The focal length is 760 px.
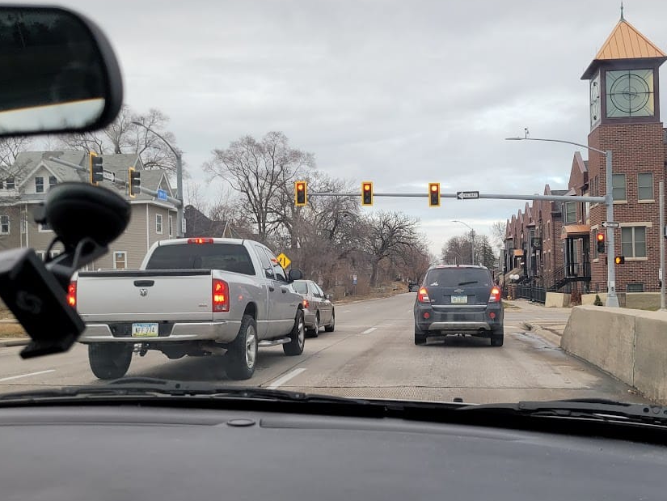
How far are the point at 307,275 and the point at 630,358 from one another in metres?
19.8

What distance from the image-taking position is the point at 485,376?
10.2m

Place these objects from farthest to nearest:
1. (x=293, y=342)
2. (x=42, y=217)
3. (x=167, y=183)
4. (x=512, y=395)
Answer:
(x=293, y=342) > (x=512, y=395) > (x=167, y=183) > (x=42, y=217)

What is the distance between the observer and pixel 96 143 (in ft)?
4.00

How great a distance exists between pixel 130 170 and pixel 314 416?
2.43 meters

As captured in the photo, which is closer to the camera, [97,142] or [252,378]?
[97,142]

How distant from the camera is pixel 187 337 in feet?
20.1

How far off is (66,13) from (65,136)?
175 millimetres

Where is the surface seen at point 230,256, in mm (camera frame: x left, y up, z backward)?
(1323, -74, -9971)

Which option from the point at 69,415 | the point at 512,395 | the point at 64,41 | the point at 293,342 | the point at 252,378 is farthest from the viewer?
the point at 293,342

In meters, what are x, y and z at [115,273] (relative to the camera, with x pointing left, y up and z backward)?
(0.55, -0.06, -1.99)

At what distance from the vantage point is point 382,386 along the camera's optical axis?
9349 mm

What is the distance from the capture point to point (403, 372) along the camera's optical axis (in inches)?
423

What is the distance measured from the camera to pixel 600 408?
336 cm

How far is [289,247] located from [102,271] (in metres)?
27.6

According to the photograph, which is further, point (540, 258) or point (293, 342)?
point (540, 258)

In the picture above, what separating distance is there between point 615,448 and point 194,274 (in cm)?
259

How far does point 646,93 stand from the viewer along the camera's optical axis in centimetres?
4143

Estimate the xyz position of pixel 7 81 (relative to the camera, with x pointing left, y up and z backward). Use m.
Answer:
(0.45, 0.23, -1.10)

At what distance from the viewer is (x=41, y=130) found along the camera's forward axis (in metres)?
1.12

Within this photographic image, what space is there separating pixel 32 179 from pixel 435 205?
30.4m

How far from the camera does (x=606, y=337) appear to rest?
1129 centimetres
